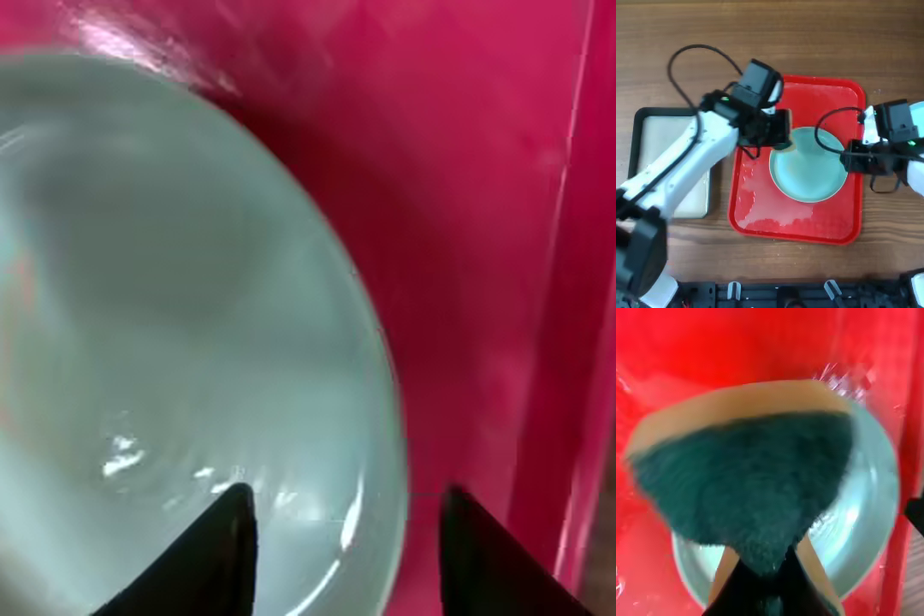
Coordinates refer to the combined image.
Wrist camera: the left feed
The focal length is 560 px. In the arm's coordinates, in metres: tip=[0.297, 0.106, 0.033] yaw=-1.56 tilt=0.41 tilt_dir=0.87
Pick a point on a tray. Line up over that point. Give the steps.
Tray: at (491, 204)
Spot straight below the gripper: (396, 433)
Error right in the picture ≈ 0.020 m
Error up in the picture ≈ 0.052 m
Picture right, in the arm's axes = (cos(yaw), sin(yaw)) = (cos(-1.56), sin(-1.56)) = (0.011, -1.000)
Picture up, in the arm's axes = (-sin(yaw), cos(yaw)) = (1.000, 0.011)
Move = error right × picture right + error up × picture up = 0.020 × (0.011, -1.000) + 0.052 × (1.000, 0.011) = (0.052, -0.019) m
New position = tip + move = (0.297, 0.106) + (0.052, -0.019) = (0.349, 0.087) m
Length of the move = √(0.052² + (-0.019)²) = 0.055 m
Lined up to begin with (within 0.02 m)? 0.055 ≥ 0.02, so no
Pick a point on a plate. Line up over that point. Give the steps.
Plate: at (98, 308)
Spot straight below the gripper: (396, 433)
Error right in the picture ≈ -0.075 m
Error up in the picture ≈ 0.026 m
Picture right, in the arm's axes = (cos(yaw), sin(yaw)) = (cos(-1.56), sin(-1.56)) = (0.011, -1.000)
Picture up, in the arm's axes = (-sin(yaw), cos(yaw)) = (1.000, 0.011)
Move = error right × picture right + error up × picture up = -0.075 × (0.011, -1.000) + 0.026 × (1.000, 0.011) = (0.025, 0.075) m
New position = tip + move = (0.297, 0.106) + (0.025, 0.075) = (0.322, 0.181) m
Length of the move = √(0.025² + 0.075²) = 0.079 m
Lined up to begin with (within 0.02 m)? 0.079 ≥ 0.02, so no
